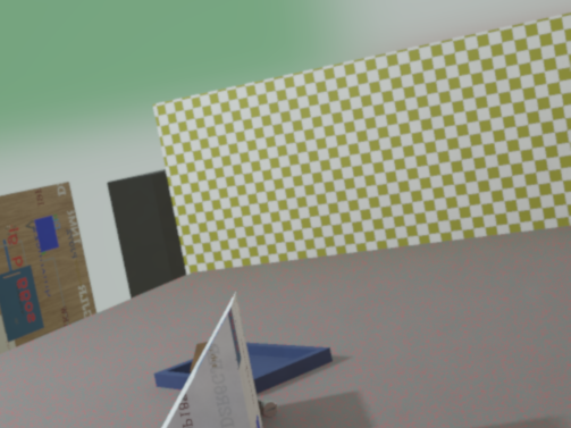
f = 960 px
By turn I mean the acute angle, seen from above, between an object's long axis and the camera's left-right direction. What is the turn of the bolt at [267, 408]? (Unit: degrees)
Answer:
64 degrees
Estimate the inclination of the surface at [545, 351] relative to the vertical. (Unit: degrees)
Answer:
90 degrees
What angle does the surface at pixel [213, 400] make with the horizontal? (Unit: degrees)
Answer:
90 degrees
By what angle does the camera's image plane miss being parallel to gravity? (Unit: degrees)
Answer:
5 degrees
